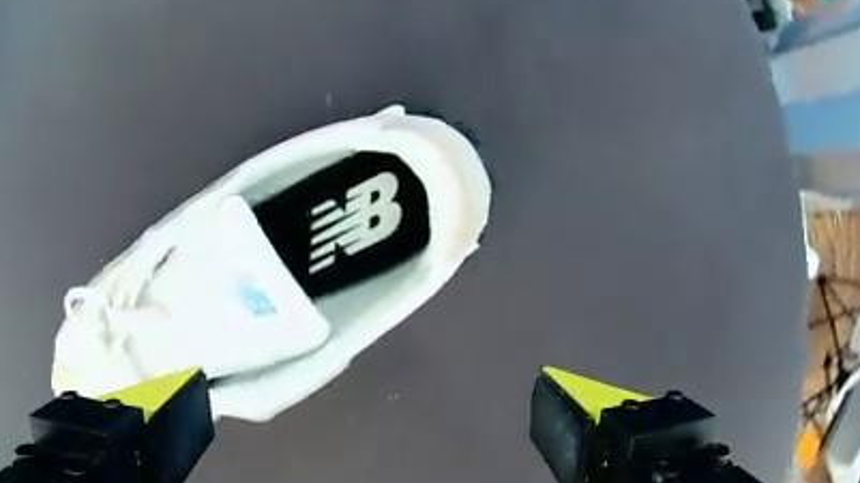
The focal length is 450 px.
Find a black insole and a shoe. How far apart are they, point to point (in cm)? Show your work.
Black insole: pixel (350, 224), depth ≈ 22.1 cm
Shoe: pixel (303, 256), depth ≈ 22.4 cm
Gap in the image plane ≈ 2.9 cm
Depth gap = 22.4 − 22.1 = 0.3 cm
Total distance = √(gap in the image plane² + depth gap²) = √(2.9² + 0.3²) = 2.9 cm
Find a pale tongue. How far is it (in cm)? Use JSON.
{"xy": [236, 310], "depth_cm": 17.2}
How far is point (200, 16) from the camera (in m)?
0.27
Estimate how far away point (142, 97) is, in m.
0.27
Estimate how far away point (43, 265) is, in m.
0.27
